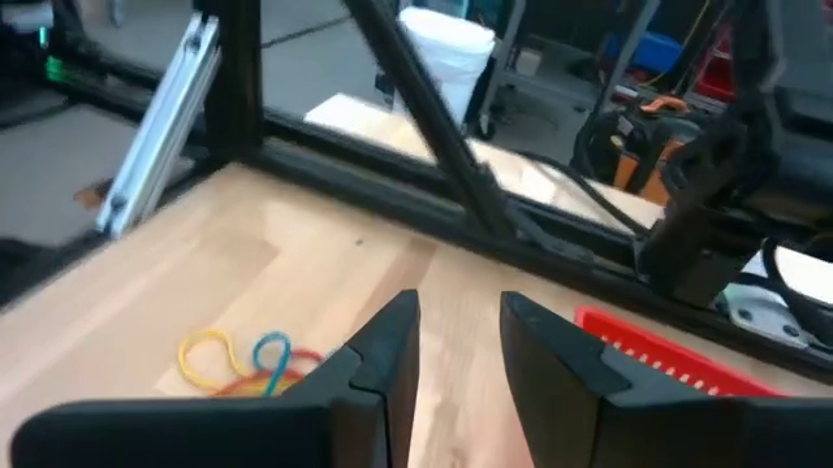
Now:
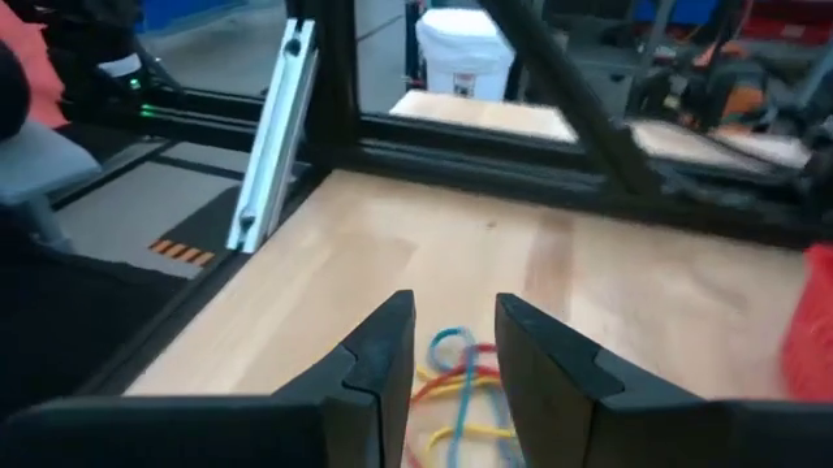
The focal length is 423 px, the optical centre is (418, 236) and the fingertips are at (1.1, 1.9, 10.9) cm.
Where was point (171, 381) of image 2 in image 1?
out of view
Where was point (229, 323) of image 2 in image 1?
[73, 299]
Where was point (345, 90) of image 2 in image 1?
[245, 90]
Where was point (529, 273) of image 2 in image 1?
[375, 292]
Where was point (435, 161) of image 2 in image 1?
[323, 172]
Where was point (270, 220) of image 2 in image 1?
[146, 204]
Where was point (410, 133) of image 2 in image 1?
[312, 139]
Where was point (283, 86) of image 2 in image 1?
[177, 79]
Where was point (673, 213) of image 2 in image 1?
[520, 254]
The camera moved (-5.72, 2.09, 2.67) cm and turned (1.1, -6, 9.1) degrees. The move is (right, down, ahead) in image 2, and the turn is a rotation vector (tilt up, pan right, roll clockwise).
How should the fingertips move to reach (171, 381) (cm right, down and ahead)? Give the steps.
Match in image 1: out of view, so can't triangulate
Estimated depth ≈ 18.5 cm
Right of the camera = (x - centre x) × depth / focal length = (171 - 418) × 18.5 / 423 = -10.8 cm
Down from the camera = (y - centre y) × depth / focal length = (381 - 236) × 18.5 / 423 = 6.3 cm
From the fingertips = (right, down, depth) - fingertips = (-10.8, 6.3, 18.5) - (1.1, 1.9, 10.9) = (-11.9, 4.4, 7.6) cm
Between the fingers? no
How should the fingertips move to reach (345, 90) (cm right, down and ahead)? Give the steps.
Match in image 1: (245, 90)
Lens distortion: small
Corrected for the turn = (245, 90) rotated by (-1.1, 6, -9.1) degrees = (276, 129)
Shift in x = 276 - 345 = -69 px
Pixels from centre = 276 - 418 = -142 px
Depth = (focal length × move right - pixels from centre × move ahead) / shift = (423 × (-5.72) - (-142) × 2.67) / (-69) = (-2419.56 - (-379.14)) / (-69) = -2040.42 / (-69) = 29.6 cm
Right of the camera = (x - centre x) × depth / focal length = (345 - 418) × 29.6 / 423 = -5.1 cm
Down from the camera = (y - centre y) × depth / focal length = (90 - 236) × 29.6 / 423 = -10.2 cm
From the fingertips = (right, down, depth) - fingertips = (-5.1, -10.2, 29.6) - (1.1, 1.9, 10.9) = (-6.2, -12.1, 18.7) cm
Between the fingers? no
